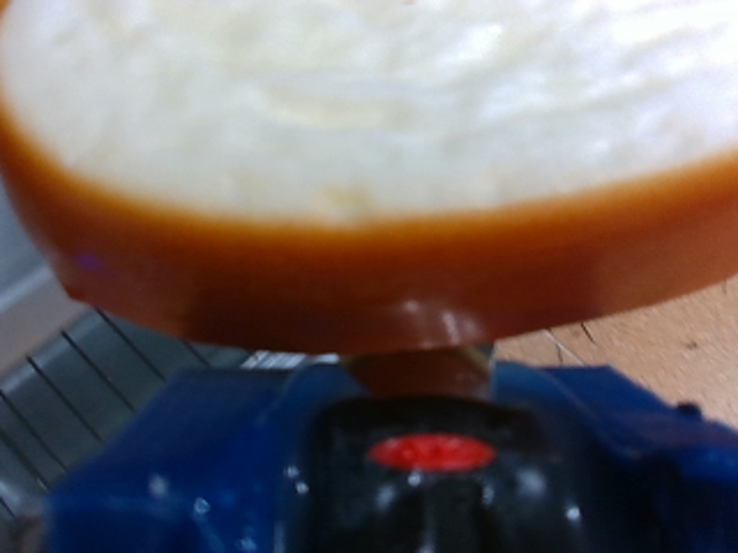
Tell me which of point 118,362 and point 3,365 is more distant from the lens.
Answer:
point 118,362
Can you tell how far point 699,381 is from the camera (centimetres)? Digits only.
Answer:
48.2
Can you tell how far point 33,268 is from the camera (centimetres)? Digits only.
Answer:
21.8
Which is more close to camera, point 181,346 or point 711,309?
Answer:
point 181,346
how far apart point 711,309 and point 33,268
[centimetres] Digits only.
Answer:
44.8
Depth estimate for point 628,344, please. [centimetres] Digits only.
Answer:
49.2
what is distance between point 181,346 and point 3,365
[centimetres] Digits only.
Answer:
10.9
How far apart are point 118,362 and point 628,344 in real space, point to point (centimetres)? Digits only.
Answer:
33.6
